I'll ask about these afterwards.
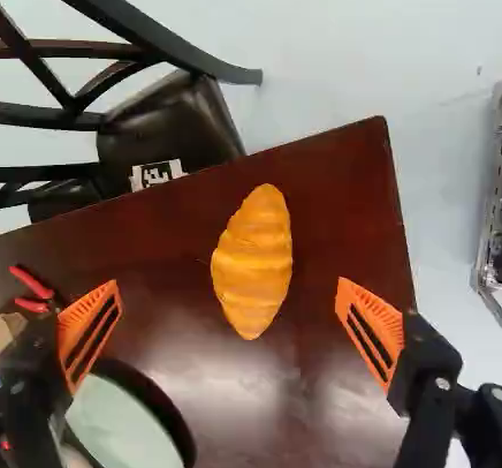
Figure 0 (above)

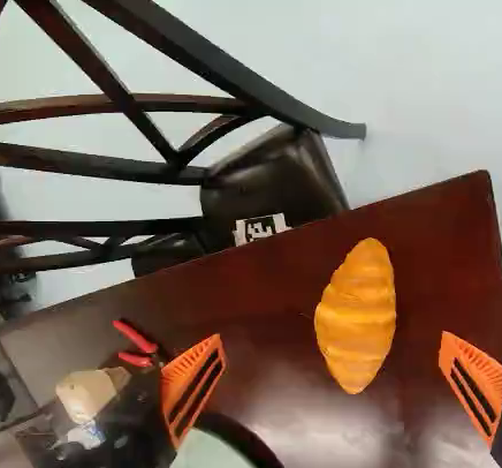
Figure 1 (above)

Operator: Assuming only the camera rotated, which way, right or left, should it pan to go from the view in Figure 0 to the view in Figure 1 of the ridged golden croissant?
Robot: left
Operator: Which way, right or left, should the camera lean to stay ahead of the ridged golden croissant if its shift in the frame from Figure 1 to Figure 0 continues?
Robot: left
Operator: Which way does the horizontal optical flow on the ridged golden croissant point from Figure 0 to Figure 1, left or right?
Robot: right
